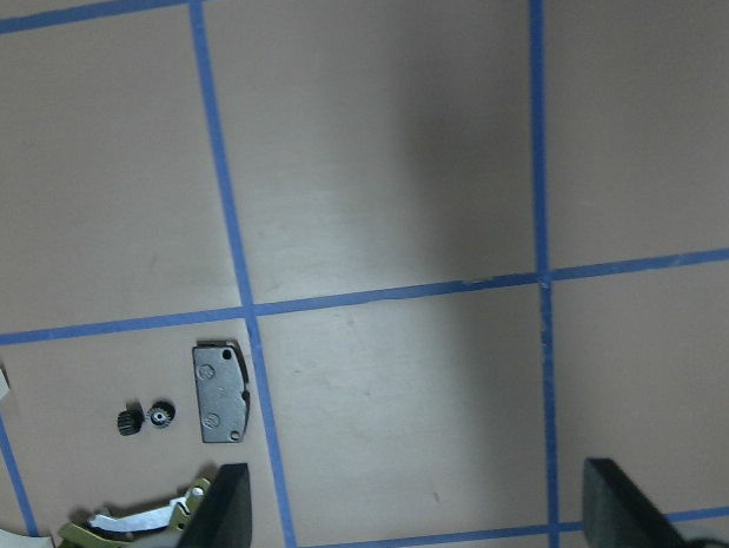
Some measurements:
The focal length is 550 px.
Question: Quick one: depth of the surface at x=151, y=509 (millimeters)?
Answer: 495 millimeters

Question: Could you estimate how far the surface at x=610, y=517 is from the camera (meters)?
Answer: 0.127 meters

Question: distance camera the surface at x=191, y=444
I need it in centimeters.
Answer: 48.8 centimeters

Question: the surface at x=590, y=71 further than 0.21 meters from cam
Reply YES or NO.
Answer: YES

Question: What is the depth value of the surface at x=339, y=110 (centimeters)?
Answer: 41.3 centimeters

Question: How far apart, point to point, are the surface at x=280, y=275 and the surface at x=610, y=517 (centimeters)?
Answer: 34.8 centimeters

